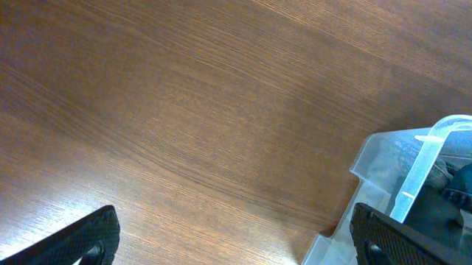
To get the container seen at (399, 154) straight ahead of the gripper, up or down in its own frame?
down

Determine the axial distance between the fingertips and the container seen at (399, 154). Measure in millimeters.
roughly 169 mm

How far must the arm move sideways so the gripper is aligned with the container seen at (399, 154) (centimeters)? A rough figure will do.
19 cm to the right

